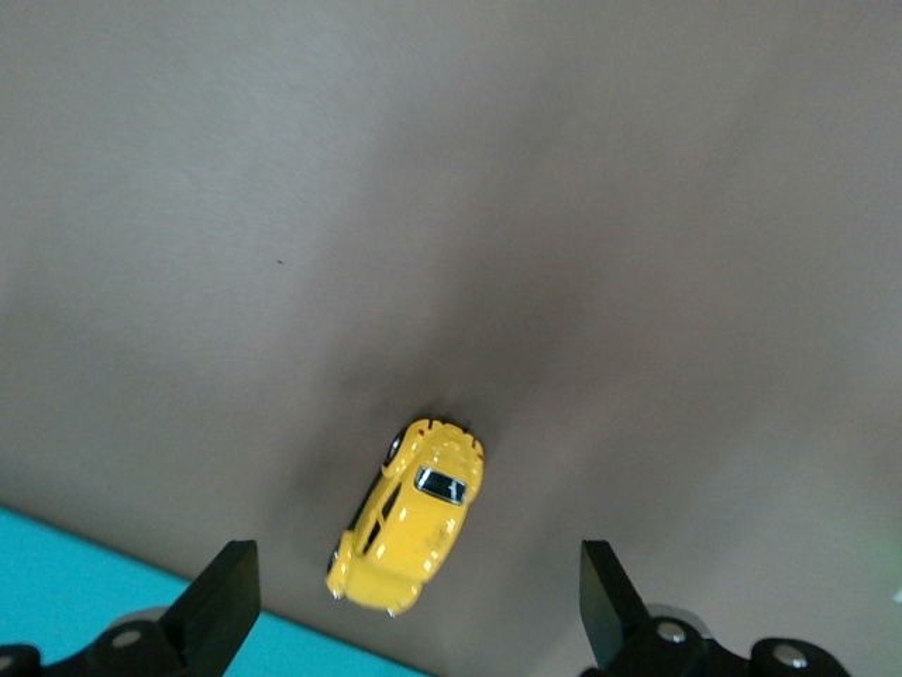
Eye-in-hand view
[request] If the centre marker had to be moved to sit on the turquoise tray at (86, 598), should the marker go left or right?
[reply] left
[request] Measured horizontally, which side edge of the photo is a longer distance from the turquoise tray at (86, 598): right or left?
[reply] right
